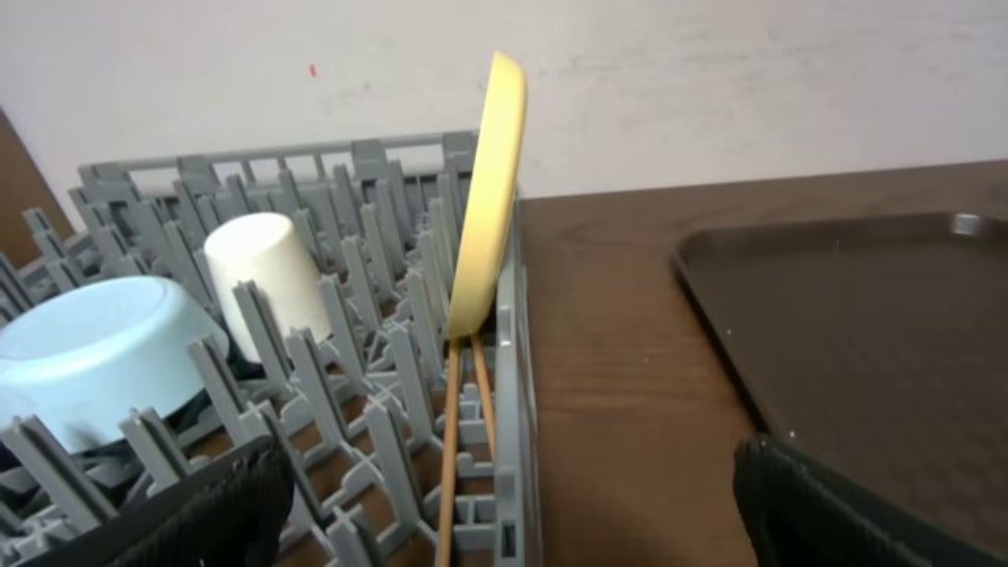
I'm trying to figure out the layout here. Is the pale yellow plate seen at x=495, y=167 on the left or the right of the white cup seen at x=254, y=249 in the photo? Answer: right
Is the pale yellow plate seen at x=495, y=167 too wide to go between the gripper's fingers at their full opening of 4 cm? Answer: no
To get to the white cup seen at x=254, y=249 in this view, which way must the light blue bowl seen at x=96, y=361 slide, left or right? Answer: right
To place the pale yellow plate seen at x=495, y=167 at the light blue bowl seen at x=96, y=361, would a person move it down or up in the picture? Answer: down
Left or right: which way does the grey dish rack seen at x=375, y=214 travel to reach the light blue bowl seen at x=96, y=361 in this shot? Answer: left
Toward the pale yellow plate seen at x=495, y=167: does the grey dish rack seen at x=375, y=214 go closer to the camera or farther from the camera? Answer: closer
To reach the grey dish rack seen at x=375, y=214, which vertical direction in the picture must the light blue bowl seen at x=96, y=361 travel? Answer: up
